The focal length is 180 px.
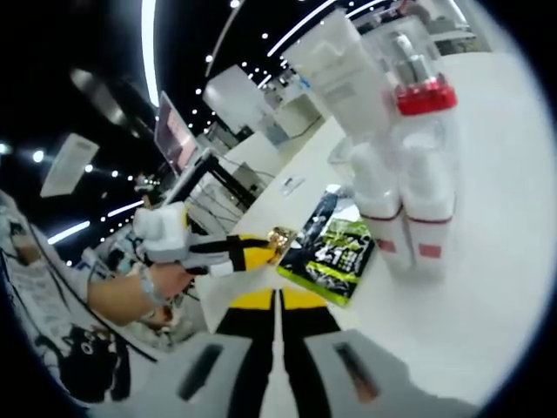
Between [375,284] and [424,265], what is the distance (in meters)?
0.060

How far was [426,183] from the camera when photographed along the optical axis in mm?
59

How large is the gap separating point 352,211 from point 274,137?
4.144 metres

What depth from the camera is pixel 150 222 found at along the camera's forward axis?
178 millimetres

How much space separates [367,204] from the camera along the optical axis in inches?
3.61

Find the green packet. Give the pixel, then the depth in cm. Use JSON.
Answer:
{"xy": [335, 252], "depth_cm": 19.7}

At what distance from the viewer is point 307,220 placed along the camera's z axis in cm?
28.1

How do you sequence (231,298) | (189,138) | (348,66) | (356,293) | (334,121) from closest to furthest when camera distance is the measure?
(348,66)
(356,293)
(231,298)
(189,138)
(334,121)

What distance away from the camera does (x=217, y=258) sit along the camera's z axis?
227mm

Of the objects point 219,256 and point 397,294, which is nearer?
point 397,294

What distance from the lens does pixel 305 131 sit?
3.320 metres

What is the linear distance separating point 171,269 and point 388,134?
282 mm

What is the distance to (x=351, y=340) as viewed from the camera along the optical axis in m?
0.055

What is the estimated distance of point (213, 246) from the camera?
261 millimetres

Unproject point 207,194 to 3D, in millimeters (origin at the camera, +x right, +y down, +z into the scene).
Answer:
(-651, -121, 1564)

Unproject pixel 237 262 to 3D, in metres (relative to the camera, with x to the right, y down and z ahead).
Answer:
(-0.057, 0.074, 0.235)

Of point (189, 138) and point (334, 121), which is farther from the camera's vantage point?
point (334, 121)

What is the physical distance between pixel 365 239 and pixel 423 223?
115 millimetres
